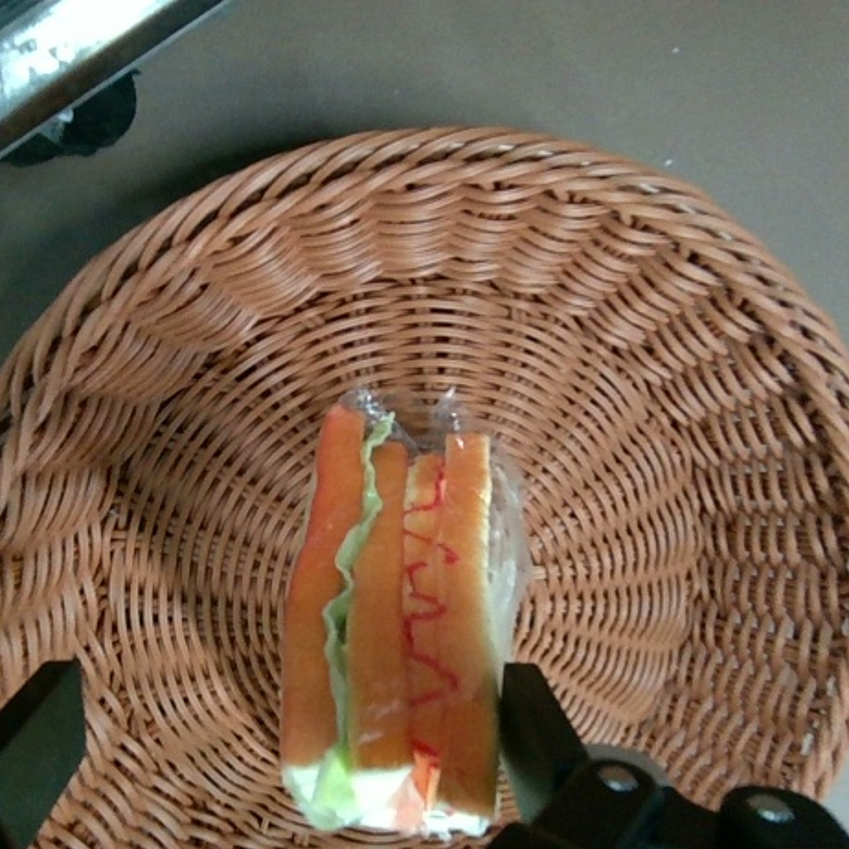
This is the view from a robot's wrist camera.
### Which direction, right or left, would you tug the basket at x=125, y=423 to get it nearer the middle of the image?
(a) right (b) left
(a)

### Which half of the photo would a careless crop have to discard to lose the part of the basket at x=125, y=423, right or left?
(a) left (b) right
(a)

